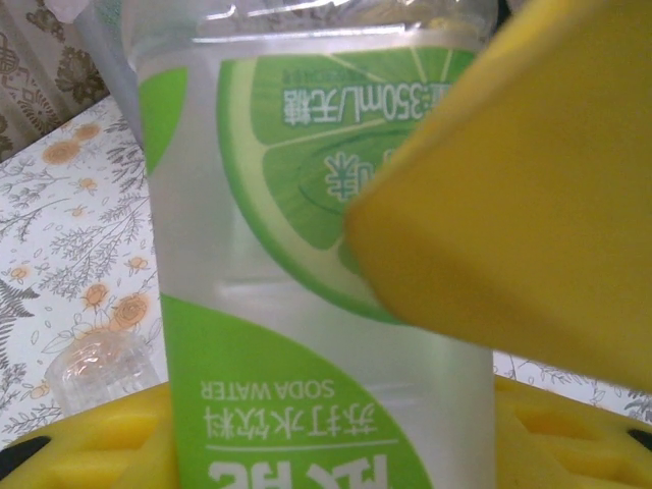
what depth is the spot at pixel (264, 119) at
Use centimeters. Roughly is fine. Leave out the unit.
5
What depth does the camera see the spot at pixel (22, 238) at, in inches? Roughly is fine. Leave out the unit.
15
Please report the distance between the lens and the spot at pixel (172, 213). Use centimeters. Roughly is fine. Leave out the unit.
5
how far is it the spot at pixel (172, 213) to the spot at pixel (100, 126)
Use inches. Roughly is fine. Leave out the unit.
21
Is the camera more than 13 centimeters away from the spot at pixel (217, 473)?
No
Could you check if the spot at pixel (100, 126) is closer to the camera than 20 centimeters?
No
